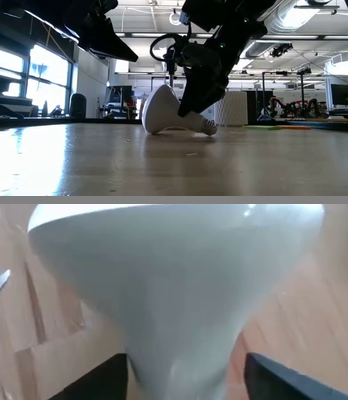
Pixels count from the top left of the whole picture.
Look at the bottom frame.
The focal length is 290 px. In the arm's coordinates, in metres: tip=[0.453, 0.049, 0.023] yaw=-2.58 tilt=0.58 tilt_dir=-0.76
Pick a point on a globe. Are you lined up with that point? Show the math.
Globe: pixel (174, 236)
Spot straight below the gripper: (188, 365)
Gap right in the picture ≈ 0.002 m
Gap up in the picture ≈ 0.025 m
Picture right, in the arm's axes = (cos(yaw), sin(yaw)) = (cos(-2.58), sin(-2.58)) = (-0.846, -0.533)
Picture up, in the arm's axes = (-sin(yaw), cos(yaw)) = (0.533, -0.846)
Move = gap right × picture right + gap up × picture up = 0.002 × (-0.846, -0.533) + 0.025 × (0.533, -0.846) = (0.012, -0.022) m
New position = tip + move = (0.453, 0.049) + (0.012, -0.022) = (0.465, 0.027) m
Length of the move = √(0.012² + (-0.022)²) = 0.025 m
Lined up (within 0.02 m)? 0.025 ≥ 0.02, so no
